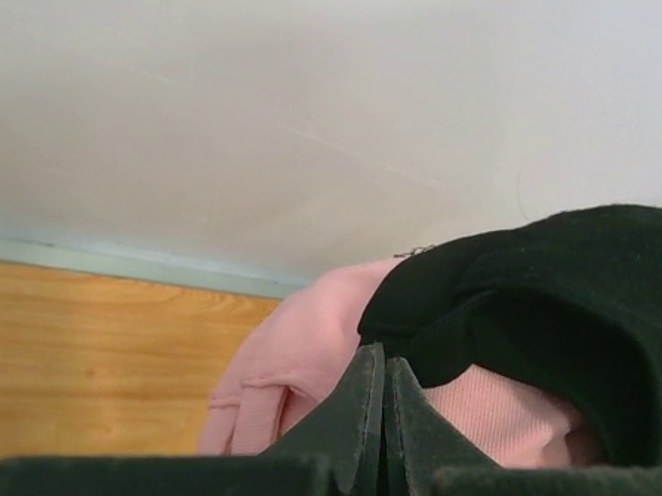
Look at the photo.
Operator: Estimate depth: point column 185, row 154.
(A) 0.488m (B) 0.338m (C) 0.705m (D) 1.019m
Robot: A
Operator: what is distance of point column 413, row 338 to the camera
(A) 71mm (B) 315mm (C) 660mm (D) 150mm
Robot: D
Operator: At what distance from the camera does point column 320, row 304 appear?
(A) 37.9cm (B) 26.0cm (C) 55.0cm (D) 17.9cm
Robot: D
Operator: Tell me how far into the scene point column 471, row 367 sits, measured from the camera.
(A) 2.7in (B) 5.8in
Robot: B
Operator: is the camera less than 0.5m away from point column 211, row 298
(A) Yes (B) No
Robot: B
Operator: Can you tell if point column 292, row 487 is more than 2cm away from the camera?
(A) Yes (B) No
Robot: A
